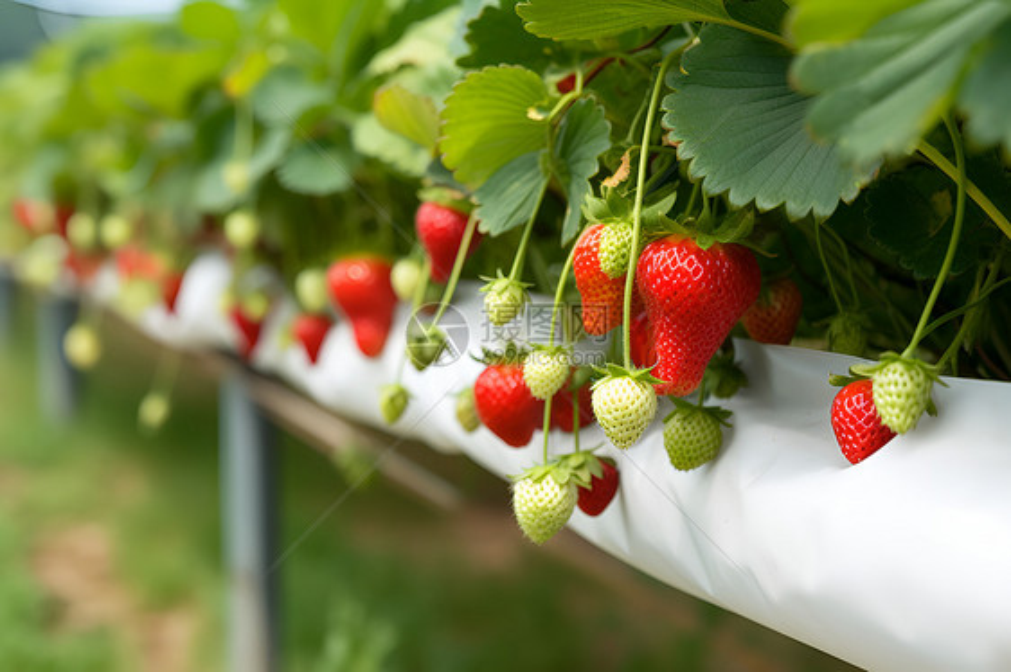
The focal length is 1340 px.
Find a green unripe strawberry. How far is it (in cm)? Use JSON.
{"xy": [625, 405], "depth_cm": 39.4}
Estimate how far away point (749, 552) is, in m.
0.445
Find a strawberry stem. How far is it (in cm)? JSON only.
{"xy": [639, 198], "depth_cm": 39.6}
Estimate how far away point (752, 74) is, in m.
0.402
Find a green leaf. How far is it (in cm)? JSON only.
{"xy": [752, 128], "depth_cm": 40.0}
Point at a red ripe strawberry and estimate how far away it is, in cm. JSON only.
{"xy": [693, 304], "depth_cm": 41.3}
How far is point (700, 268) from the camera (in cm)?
40.9
